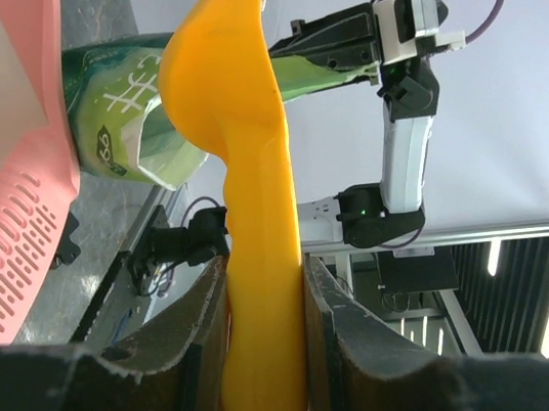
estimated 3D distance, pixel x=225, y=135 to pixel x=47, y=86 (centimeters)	24.5
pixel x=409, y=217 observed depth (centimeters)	68.9
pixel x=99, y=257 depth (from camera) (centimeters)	60.8
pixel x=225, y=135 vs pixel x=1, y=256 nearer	pixel x=225, y=135
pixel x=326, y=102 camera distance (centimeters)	96.8
